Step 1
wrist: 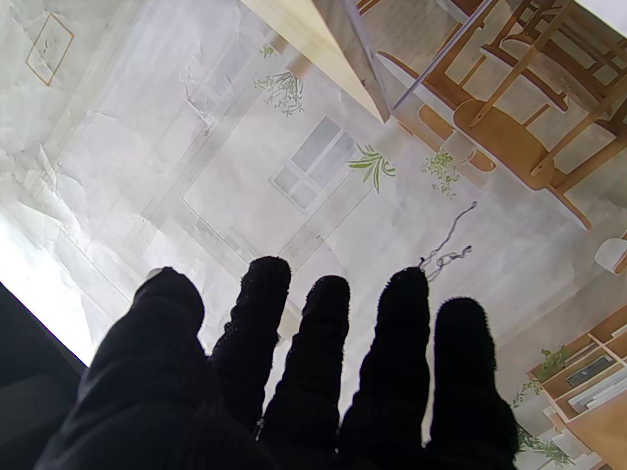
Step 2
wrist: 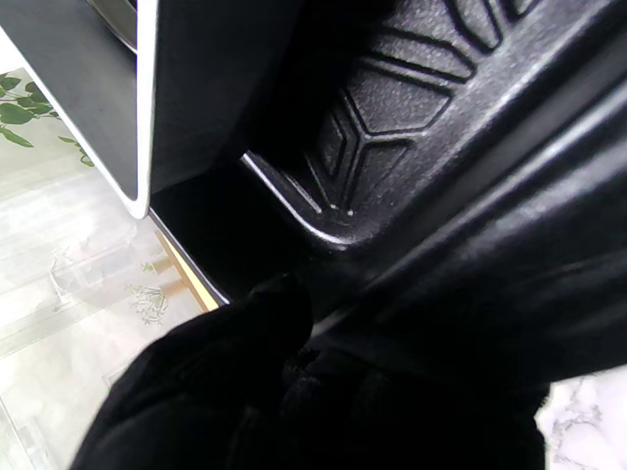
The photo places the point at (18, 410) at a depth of 52.9 cm.
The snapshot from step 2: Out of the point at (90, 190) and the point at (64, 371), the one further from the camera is the point at (90, 190).
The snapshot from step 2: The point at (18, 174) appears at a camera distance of 70.1 cm.
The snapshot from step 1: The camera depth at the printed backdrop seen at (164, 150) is 69.9 cm.
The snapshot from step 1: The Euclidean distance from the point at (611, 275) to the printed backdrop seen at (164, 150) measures 79.5 cm.
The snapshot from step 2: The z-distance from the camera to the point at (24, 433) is 52.1 cm.
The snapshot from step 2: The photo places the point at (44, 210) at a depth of 68.9 cm.
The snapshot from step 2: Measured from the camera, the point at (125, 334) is 64.5 cm away.
